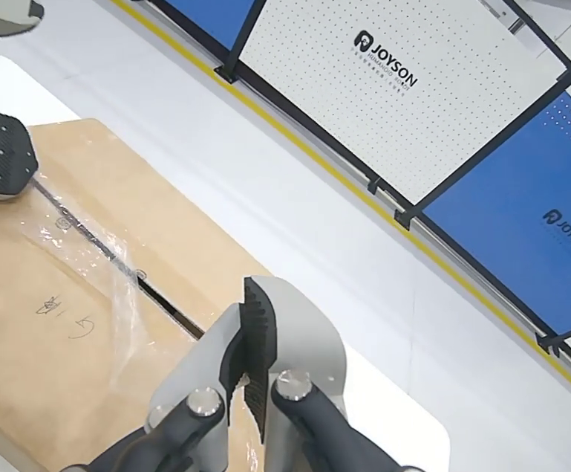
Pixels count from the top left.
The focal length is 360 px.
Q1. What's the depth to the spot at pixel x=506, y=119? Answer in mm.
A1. Maybe 2100 millimetres.

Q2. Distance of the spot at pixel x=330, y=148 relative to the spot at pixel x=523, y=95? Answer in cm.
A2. roughly 111.1 centimetres

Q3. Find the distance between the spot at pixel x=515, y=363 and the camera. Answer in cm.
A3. Estimated at 227.6 centimetres.

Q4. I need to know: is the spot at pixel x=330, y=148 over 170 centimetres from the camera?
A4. Yes.

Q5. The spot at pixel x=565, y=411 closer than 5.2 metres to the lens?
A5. Yes.

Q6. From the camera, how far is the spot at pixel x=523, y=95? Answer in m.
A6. 2.018 metres.

